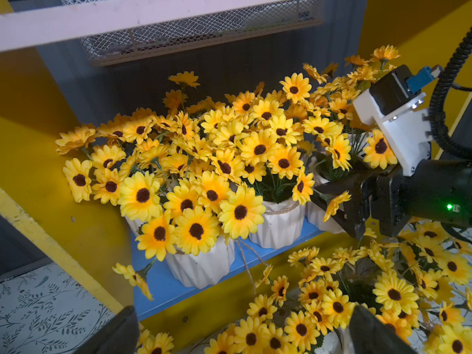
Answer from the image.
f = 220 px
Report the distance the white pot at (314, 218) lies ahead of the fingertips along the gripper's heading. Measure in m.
0.198 meters or so.
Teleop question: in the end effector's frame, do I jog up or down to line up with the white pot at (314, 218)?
It's down.
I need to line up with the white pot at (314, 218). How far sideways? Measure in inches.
I'd say 4.0 inches to the right.
